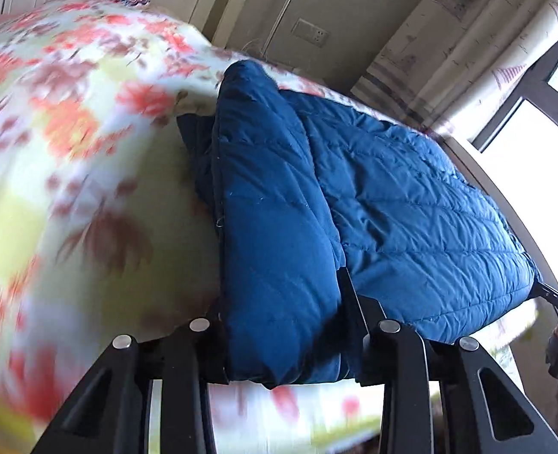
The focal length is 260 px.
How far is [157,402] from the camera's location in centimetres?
10.2

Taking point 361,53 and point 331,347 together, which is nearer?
point 331,347

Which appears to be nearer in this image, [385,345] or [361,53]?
[385,345]

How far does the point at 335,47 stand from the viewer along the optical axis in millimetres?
1057

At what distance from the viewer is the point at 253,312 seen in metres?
0.091

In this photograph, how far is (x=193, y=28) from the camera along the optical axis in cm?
41.7

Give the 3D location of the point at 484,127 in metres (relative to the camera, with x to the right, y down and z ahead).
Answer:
(0.947, -0.451, 0.895)

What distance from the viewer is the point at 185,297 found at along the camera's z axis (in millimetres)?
146

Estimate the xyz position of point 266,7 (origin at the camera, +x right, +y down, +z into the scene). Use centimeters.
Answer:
(-7.6, -95.3, 86.6)

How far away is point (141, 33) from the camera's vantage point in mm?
276

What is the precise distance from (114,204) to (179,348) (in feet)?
0.431

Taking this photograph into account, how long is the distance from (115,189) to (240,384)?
0.154m

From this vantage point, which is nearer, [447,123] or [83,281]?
[83,281]

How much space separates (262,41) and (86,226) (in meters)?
1.183

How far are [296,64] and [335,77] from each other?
222 mm

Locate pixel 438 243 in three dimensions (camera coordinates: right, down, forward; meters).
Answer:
(0.144, 0.017, 0.211)

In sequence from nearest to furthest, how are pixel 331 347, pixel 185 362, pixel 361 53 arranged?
pixel 185 362
pixel 331 347
pixel 361 53

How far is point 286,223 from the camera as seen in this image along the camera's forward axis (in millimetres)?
119

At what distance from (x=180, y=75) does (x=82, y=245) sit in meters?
0.283

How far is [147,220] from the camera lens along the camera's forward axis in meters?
0.164

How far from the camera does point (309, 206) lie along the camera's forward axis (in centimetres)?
13.4

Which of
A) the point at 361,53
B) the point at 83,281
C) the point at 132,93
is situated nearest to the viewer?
the point at 83,281

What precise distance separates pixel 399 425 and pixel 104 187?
0.681 ft
